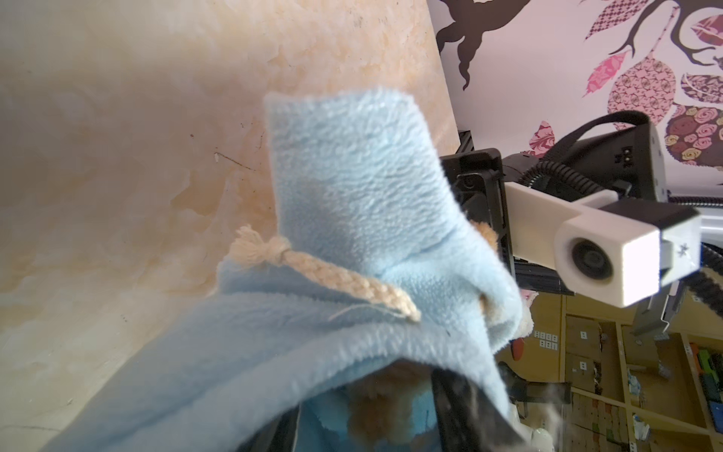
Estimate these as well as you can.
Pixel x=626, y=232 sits 105 mm from the camera.
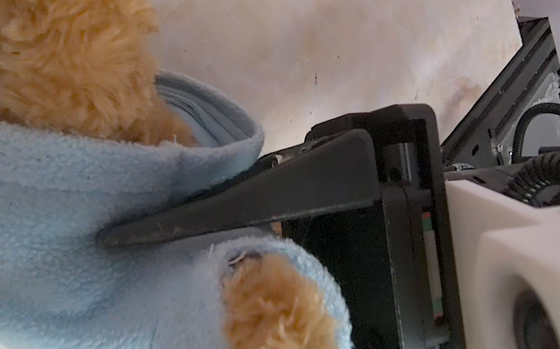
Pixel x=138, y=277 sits 122 mm from the camera.
